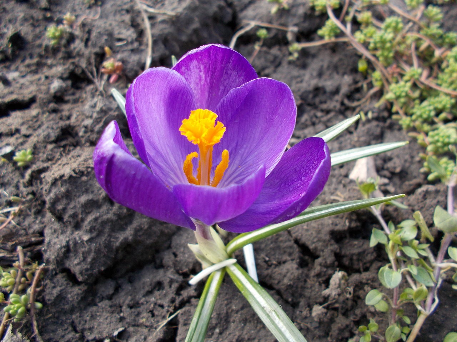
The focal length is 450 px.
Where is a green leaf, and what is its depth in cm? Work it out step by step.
Location: (305, 218)
Endpoints: (226, 245), (402, 193)
Apparent span = sqrt((402 - 226)^2 + (245 - 193)^2) = 184 px
Actual span: about 5.7 cm
Distance = focal length * actual span / apparent span = 450 * 5.7 / 184 = 13.9 cm
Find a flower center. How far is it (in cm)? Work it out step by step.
Location: (205, 141)
Endpoints: (200, 108), (206, 184)
Apparent span = sqrt((206 - 200)^2 + (184 - 108)^2) = 76 px
Actual span: about 2.2 cm
Distance = focal length * actual span / apparent span = 450 * 2.2 / 76 = 13.0 cm
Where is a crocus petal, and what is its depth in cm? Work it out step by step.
Location: (161, 120)
Endpoints: (154, 68), (168, 185)
Apparent span = sqrt((168 - 154)^2 + (185 - 68)^2) = 118 px
Actual span: about 3.6 cm
Distance = focal length * actual span / apparent span = 450 * 3.6 / 118 = 13.7 cm
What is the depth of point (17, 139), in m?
0.18
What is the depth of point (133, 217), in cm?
16.8
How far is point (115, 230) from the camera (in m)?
0.16
